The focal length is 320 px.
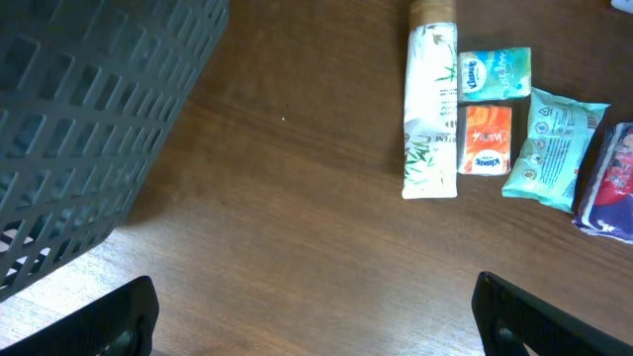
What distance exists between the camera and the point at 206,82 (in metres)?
0.38

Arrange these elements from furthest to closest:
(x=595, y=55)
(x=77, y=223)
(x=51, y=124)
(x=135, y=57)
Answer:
(x=595, y=55) → (x=77, y=223) → (x=135, y=57) → (x=51, y=124)

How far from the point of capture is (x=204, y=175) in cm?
38.3

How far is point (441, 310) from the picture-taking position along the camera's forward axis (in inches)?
15.32

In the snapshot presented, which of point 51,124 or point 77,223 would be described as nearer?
point 51,124

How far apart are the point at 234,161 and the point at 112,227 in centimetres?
15.5

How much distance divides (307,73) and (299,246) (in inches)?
8.07

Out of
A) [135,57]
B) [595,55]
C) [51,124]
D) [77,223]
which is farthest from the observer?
[595,55]

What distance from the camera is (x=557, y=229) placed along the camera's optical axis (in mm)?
381

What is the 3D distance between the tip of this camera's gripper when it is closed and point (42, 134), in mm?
188

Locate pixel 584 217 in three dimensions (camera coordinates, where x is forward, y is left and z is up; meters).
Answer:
(0.348, -0.291, -0.042)

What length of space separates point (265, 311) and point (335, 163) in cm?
20.0

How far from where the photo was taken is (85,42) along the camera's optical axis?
0.580 ft

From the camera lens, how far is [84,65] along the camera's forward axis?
0.605 feet

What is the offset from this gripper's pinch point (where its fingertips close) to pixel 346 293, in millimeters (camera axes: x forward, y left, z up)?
(294, -35, -105)

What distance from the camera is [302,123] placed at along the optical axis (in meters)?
0.38

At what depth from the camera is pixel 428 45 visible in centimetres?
32.8

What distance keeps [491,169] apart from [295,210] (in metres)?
0.23

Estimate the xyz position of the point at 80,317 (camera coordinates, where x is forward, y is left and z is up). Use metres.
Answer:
(0.070, 0.053, -0.031)

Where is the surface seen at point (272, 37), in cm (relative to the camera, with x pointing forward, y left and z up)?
(37.3, 5.4, 16.5)

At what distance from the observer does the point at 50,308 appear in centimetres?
39.5

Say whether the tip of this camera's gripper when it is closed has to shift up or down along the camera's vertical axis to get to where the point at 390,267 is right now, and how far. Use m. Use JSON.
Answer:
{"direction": "down", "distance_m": 0.073}

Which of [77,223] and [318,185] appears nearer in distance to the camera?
[77,223]

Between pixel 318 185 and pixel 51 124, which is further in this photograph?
pixel 318 185

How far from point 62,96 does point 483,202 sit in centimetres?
40.3

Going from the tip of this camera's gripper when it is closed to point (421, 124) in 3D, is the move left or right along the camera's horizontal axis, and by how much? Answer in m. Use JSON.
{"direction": "right", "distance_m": 0.112}

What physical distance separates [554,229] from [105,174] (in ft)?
1.59
